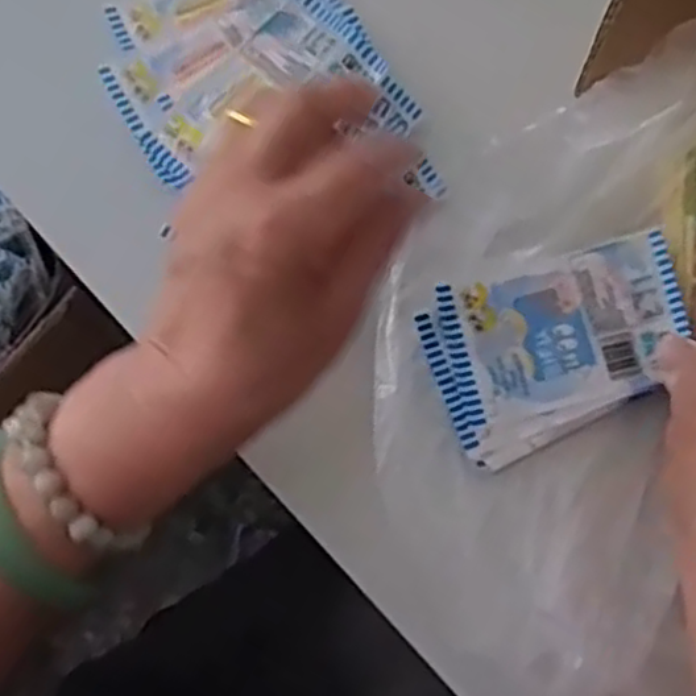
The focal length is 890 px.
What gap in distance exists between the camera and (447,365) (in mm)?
390

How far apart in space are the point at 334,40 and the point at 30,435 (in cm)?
21.5

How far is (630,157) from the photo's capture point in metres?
0.38

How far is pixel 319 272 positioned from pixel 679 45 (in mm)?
183

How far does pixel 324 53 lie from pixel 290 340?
0.16 m

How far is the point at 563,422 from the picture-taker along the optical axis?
384 millimetres

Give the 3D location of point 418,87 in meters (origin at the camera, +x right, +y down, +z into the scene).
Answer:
(0.036, -0.133, 0.448)

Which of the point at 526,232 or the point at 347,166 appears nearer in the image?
the point at 347,166

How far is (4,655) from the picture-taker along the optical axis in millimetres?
347

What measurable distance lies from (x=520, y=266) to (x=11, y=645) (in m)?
0.26

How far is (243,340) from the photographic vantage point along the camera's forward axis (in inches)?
11.91

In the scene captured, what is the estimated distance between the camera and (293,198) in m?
0.29

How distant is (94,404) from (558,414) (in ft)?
0.62

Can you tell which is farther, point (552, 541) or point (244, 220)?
point (552, 541)

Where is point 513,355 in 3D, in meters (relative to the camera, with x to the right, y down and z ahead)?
(0.074, 0.003, 0.388)

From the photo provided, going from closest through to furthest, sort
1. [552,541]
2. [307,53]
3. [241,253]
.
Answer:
[241,253]
[552,541]
[307,53]

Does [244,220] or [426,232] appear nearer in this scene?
[244,220]

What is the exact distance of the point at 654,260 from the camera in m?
0.38

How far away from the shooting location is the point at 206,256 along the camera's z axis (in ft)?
0.99

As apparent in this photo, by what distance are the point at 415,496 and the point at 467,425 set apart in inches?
1.54

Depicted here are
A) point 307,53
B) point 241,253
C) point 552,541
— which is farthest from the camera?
point 307,53

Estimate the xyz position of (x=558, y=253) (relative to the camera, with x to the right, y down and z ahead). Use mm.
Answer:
(95, -43, 395)

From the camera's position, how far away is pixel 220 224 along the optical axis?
298 millimetres
